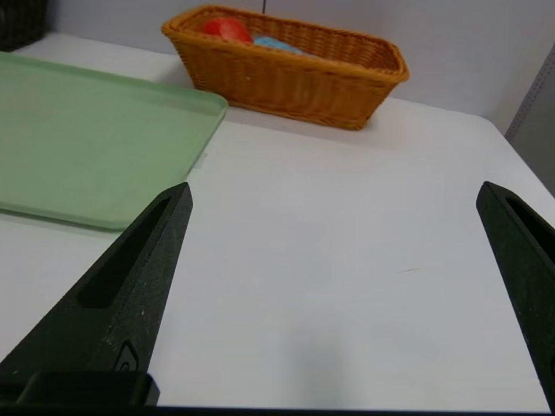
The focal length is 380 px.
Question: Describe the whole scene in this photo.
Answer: A white tabletop is seen from between two dark gripper fingers. A green tray lies on the left, and an orange-brown wicker basket holding a red item and a blue item stands towards the back. Behind the table is a plain, pale wall or panel.

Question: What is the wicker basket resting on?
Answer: The wicker basket is resting on a white table.

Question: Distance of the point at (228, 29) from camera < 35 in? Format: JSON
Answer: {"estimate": true}

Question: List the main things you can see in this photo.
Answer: Green tray, wicker basket, red item, blue item, white table, dark gripper fingers

